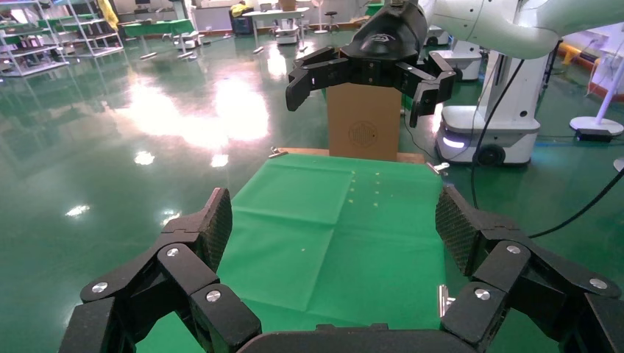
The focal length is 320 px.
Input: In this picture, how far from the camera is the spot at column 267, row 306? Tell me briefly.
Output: Estimated at 27.5 inches.
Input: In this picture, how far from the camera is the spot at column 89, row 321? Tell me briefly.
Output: Estimated at 3.2 inches.
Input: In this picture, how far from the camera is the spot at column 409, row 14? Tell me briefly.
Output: Estimated at 14.3 inches.
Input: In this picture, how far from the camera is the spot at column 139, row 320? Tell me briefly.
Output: Estimated at 3.9 inches.
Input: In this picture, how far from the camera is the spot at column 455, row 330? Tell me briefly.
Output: Estimated at 2.9 inches.
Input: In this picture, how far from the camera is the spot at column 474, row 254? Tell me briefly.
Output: Estimated at 4.8 inches.
